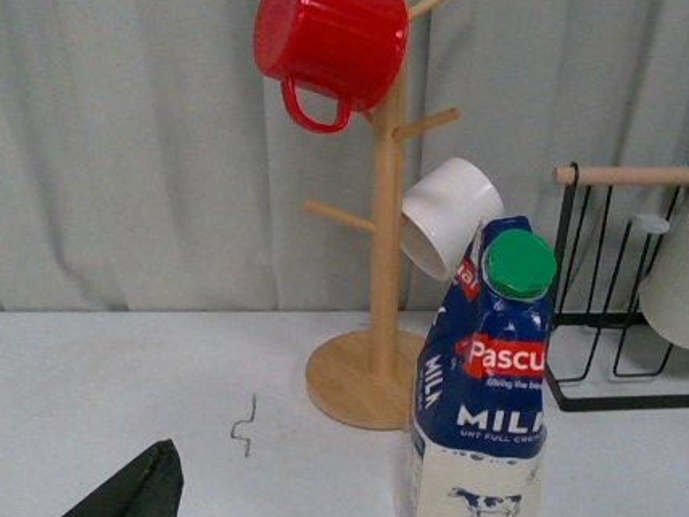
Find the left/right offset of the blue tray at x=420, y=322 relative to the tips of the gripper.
I can't find the blue tray in this picture.
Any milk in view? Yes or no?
Yes
